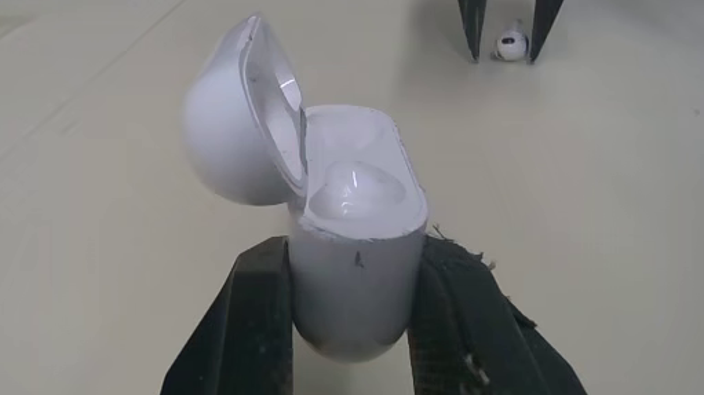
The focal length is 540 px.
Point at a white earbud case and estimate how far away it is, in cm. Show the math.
Position in the image: (332, 163)
Edge pixels: (224, 37), (407, 322)
Size in the image = sqrt((407 - 224)^2 + (322 - 37)^2) = 339 px
True size: about 5.3 cm
Depth = focal length * true size / size in the image = 540 * 5.3 / 339 = 8.4 cm
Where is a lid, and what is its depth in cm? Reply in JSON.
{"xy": [243, 108], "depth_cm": 7.4}
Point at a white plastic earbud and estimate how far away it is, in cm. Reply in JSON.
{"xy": [513, 46], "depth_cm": 28.9}
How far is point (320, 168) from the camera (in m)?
0.084
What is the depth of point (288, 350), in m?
0.066
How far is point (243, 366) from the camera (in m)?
0.064
